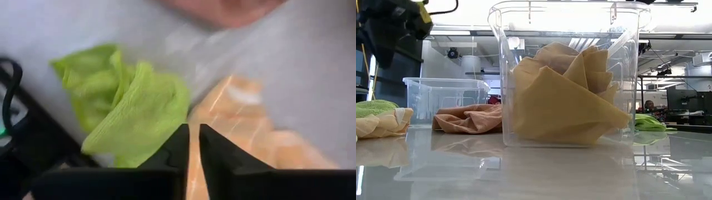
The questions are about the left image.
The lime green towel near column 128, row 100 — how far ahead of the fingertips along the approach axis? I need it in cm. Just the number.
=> 6.6
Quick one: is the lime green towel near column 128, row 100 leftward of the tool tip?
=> Yes.
